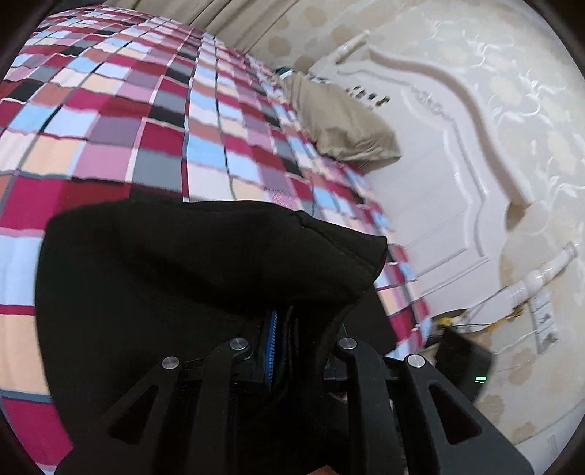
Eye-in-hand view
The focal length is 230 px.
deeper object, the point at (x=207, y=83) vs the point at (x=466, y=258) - the point at (x=466, y=258)
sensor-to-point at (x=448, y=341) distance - 16.0 centimetres
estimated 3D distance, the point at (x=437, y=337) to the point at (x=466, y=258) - 26.6 centimetres
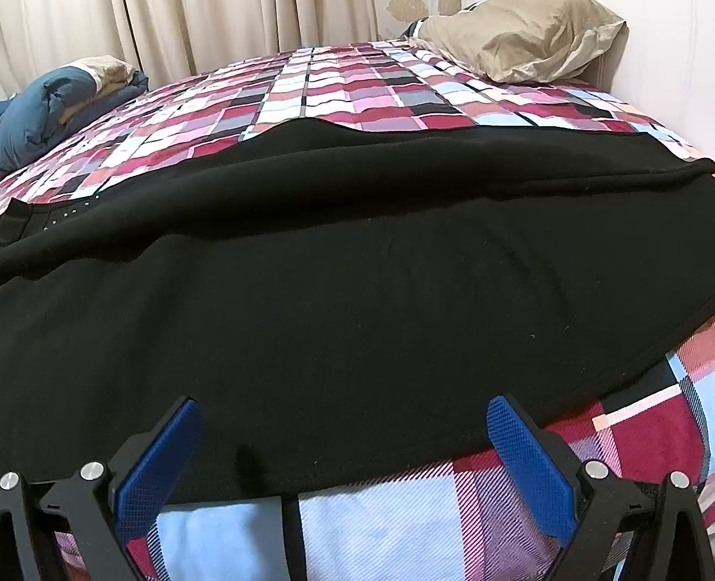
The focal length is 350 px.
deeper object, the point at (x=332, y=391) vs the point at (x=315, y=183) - the point at (x=315, y=183)
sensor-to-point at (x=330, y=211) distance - 21.4 centimetres
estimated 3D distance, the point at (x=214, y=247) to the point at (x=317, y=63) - 75.9 centimetres
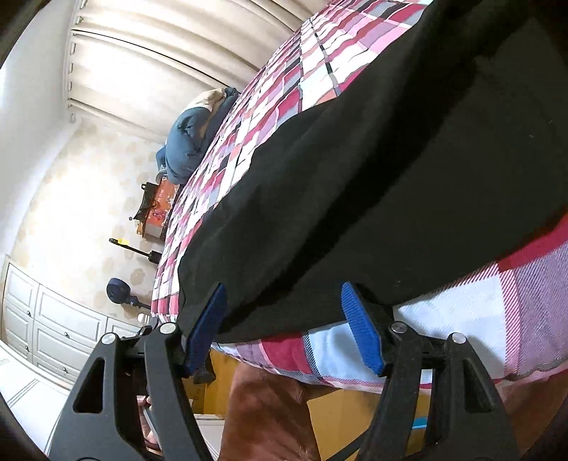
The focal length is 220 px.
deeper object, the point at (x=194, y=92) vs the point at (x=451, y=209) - the point at (x=194, y=92)
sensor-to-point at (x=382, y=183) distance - 12.2 centimetres
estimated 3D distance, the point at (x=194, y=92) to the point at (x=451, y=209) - 196.8 centimetres
